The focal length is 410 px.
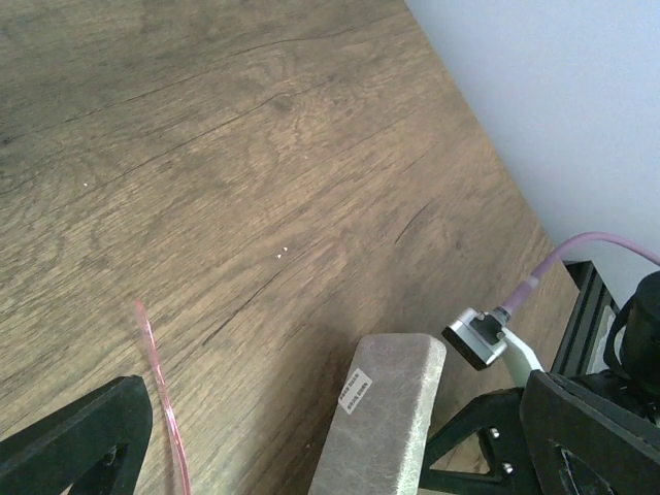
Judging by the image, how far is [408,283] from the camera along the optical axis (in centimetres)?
36.7

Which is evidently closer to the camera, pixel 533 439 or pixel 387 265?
pixel 533 439

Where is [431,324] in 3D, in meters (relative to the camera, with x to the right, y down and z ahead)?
(0.090, 0.067, 0.372)

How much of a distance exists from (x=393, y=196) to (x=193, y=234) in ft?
0.632

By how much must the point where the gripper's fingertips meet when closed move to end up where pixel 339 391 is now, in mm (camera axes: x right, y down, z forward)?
(4, 70, 206)

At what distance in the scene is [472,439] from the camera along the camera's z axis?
0.369 metres

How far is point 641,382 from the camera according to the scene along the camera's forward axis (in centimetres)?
24.7

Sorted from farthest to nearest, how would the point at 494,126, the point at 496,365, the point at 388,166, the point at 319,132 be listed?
the point at 494,126 → the point at 496,365 → the point at 388,166 → the point at 319,132

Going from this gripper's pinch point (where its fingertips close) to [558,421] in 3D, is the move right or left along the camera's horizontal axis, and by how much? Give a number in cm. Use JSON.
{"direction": "right", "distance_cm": 4.4}

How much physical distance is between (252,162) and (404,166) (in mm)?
165

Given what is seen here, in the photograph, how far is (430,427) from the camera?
0.344 meters

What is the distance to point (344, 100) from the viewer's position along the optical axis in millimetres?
373

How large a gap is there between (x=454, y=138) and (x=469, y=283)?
16.7 centimetres

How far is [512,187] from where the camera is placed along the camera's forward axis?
51.2 centimetres

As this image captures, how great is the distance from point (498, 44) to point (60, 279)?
1.664 ft

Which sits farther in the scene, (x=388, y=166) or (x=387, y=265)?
(x=388, y=166)

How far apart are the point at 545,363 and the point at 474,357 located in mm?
234

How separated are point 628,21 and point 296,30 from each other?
332 mm

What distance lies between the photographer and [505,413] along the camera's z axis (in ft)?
0.850

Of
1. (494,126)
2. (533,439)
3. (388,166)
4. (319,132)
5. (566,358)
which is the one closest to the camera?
(533,439)

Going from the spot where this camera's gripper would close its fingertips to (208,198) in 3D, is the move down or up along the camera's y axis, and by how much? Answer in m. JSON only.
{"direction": "up", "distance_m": 0.071}

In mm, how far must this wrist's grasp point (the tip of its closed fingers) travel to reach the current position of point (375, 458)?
160

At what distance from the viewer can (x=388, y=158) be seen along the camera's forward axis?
0.389 m

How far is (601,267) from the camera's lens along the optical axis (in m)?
0.578

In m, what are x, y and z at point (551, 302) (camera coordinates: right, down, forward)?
(0.271, 0.064, 0.502)

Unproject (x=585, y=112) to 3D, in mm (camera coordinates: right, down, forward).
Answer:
(294, -162, 468)
